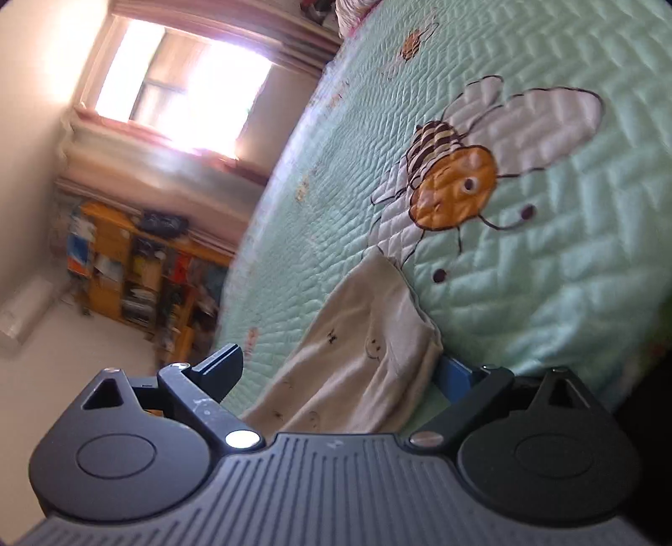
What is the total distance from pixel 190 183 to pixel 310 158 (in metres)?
2.035

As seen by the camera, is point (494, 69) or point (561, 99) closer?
point (561, 99)

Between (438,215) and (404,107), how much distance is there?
0.172 meters

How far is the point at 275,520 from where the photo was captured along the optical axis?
3.6 cm

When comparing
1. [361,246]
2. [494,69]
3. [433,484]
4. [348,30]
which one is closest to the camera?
[433,484]

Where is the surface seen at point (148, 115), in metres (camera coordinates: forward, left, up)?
(2.184, 1.705, 1.422)

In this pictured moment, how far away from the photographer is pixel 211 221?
2.431 m

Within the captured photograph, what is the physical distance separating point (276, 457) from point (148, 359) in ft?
9.312

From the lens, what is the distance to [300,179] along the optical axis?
2.225 ft

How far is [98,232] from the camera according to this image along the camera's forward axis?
203.8 centimetres

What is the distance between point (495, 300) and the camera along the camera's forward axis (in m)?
0.128

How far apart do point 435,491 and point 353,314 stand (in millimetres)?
178

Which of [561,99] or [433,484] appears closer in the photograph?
[433,484]

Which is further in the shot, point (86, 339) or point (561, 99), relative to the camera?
point (86, 339)

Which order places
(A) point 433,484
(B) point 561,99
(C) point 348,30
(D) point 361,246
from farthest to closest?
1. (C) point 348,30
2. (D) point 361,246
3. (B) point 561,99
4. (A) point 433,484

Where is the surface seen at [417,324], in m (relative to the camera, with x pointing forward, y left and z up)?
(0.157, -0.042, -0.026)

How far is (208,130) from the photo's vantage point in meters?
2.282

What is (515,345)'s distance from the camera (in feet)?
0.368

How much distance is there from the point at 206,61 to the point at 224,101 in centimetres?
44.8

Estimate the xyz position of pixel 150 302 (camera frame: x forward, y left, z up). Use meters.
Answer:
(2.386, 1.626, -0.254)

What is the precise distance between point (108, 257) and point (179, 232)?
28.05 inches

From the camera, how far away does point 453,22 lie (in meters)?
0.242

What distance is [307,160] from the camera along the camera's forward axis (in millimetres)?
716
